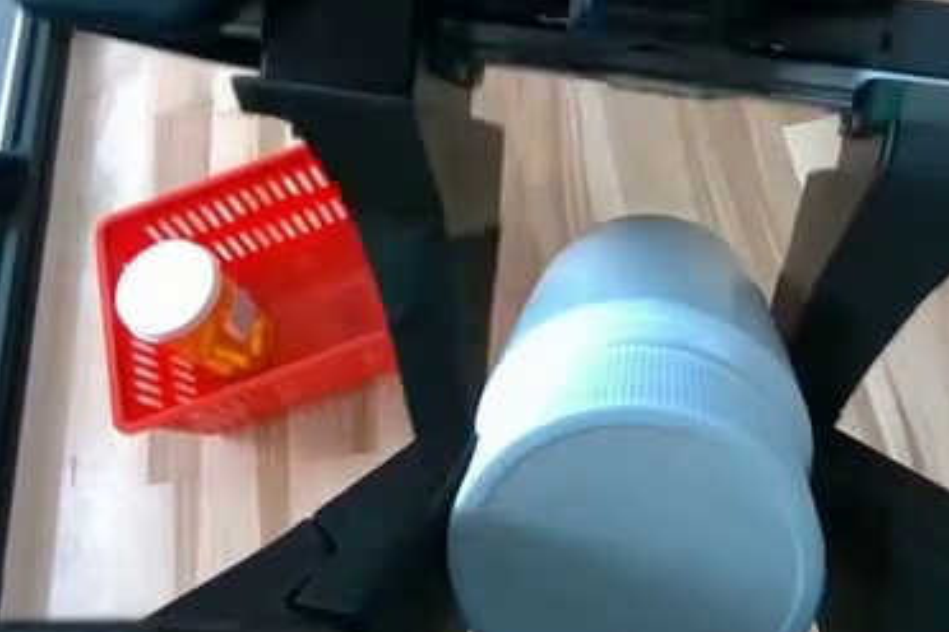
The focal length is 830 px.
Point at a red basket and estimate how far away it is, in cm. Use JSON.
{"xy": [264, 212], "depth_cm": 40.9}
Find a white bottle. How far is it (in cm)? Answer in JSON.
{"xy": [636, 564], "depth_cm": 7.7}
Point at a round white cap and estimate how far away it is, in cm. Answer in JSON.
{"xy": [167, 291], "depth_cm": 35.1}
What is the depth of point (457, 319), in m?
0.134
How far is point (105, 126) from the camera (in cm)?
48.8
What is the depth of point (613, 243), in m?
0.117
